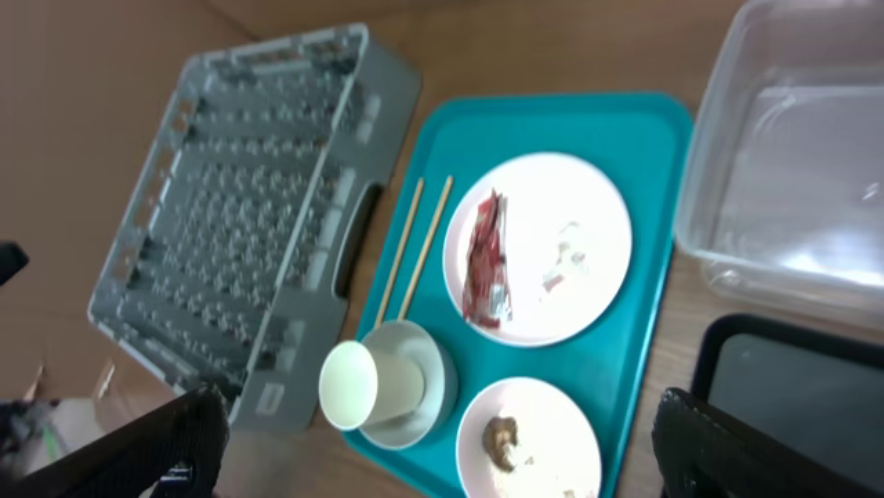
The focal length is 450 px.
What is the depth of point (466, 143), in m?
0.522
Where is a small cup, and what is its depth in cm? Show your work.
Pixel: (369, 379)
Edges: (319, 394), (416, 366)
Size in pixels = sqrt((416 - 319)**2 + (394 - 366)**2) = 101 px
Real size ~ 9.7 cm
Distance from the camera = focal length * real size / size in pixels = 450 * 9.7 / 101 = 43.2 cm
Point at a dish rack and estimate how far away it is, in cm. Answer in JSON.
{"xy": [218, 302], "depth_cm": 68.0}
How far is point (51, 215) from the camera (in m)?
0.756
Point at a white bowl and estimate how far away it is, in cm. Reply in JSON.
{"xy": [522, 399], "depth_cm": 39.4}
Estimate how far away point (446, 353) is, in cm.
43.9
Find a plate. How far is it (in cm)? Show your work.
Pixel: (567, 206)
Edges: (474, 186), (601, 313)
Size in pixels = sqrt((601 - 474)**2 + (313 - 186)**2) = 180 px
Real size ~ 17.9 cm
Distance from the camera = focal length * real size / size in pixels = 450 * 17.9 / 180 = 44.7 cm
